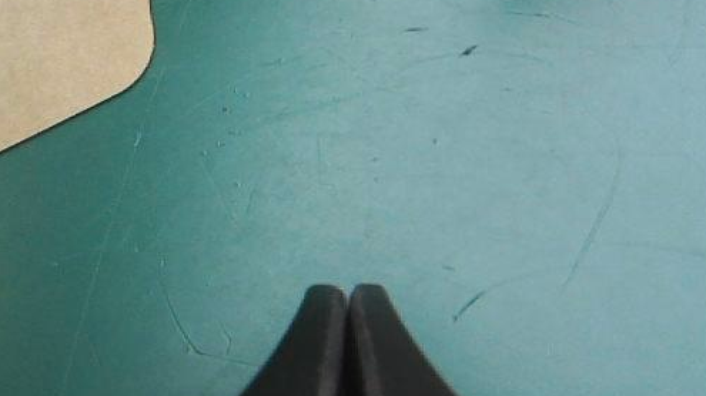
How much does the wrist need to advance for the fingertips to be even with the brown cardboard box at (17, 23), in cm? 12.4 centimeters
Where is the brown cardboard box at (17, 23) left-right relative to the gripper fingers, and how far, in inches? 4.1 inches to the left
